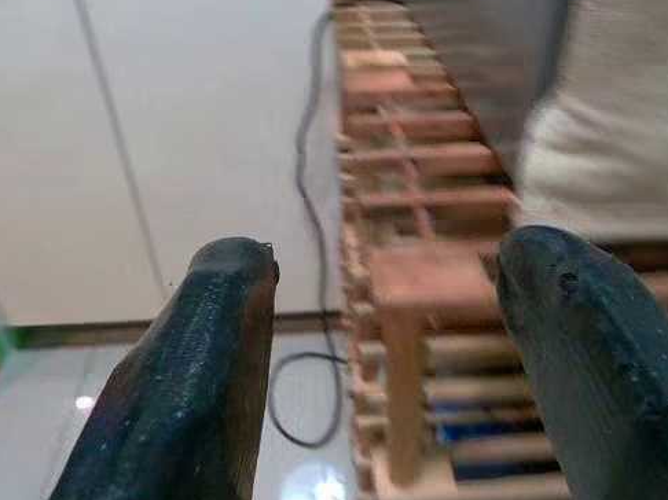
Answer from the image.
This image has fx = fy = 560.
What's the depth to the surface at 543,175? -> 9.5 inches
What's the depth to the surface at 309,98? -> 27.4 inches
What's the depth to the surface at 393,58? -> 18.5 inches
